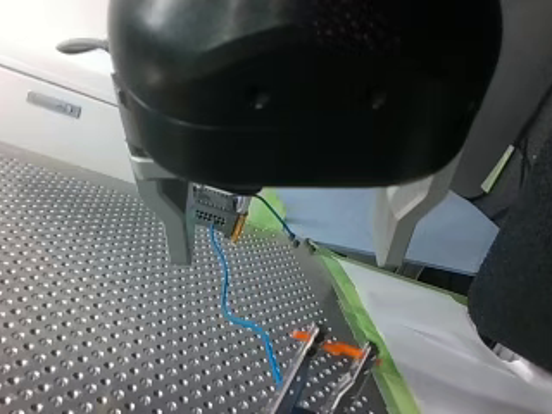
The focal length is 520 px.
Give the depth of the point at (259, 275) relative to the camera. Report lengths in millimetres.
~678 millimetres.

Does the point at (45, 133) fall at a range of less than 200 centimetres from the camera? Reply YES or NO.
YES.

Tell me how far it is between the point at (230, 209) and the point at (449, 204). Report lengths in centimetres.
~96.8 centimetres.

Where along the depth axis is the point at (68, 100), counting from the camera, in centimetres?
~117.7 centimetres.

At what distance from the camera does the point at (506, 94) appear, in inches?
~49.7 inches.

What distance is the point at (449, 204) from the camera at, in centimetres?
~130.7 centimetres.

